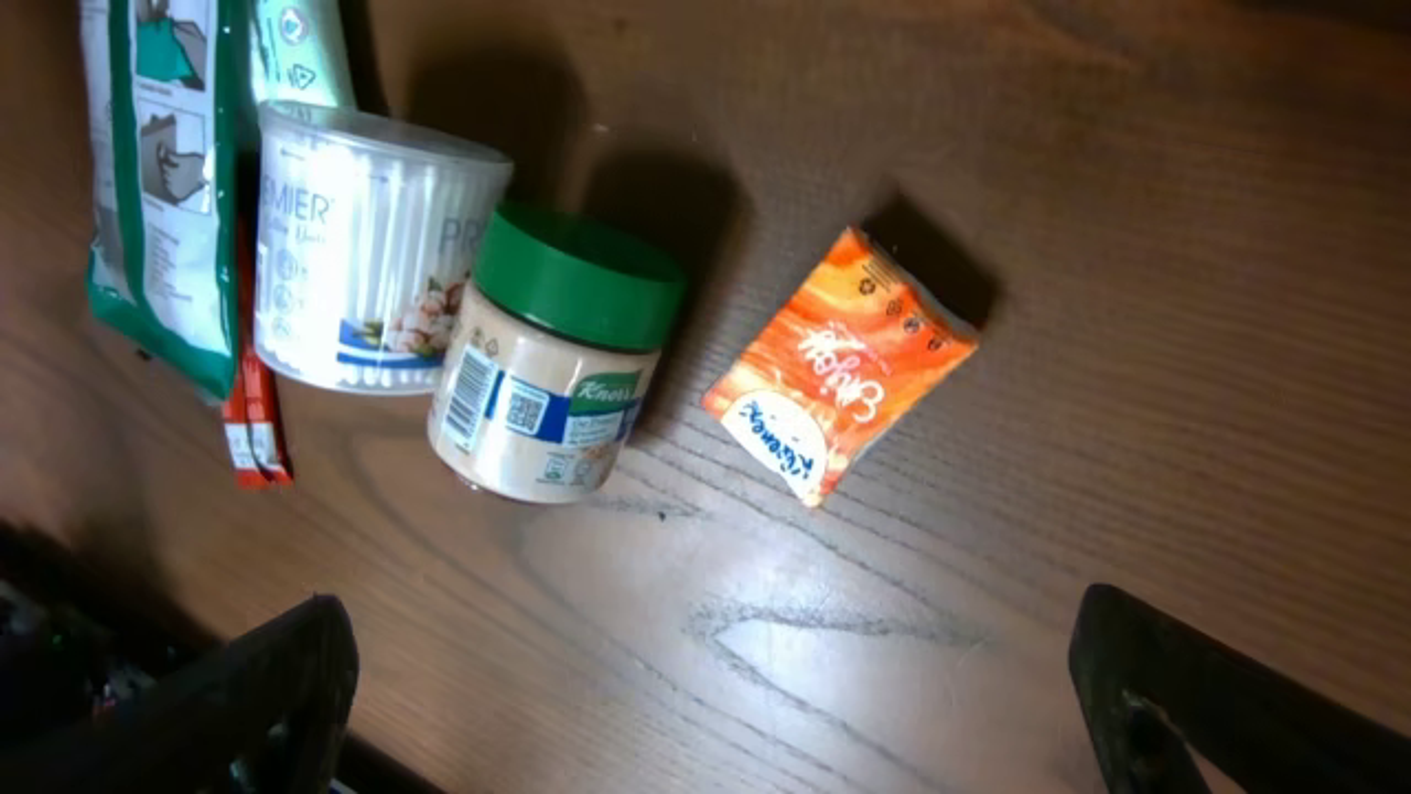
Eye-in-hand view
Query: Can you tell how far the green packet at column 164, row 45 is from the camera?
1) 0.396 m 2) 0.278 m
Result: 2) 0.278 m
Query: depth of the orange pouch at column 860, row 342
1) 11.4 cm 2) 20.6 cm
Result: 2) 20.6 cm
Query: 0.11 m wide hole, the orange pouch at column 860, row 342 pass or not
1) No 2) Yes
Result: 2) Yes
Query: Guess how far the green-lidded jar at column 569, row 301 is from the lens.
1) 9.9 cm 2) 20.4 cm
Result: 2) 20.4 cm
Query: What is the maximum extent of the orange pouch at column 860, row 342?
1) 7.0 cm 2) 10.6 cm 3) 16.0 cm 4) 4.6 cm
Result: 1) 7.0 cm
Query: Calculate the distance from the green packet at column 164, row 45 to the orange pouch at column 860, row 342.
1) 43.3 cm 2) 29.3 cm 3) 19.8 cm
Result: 2) 29.3 cm
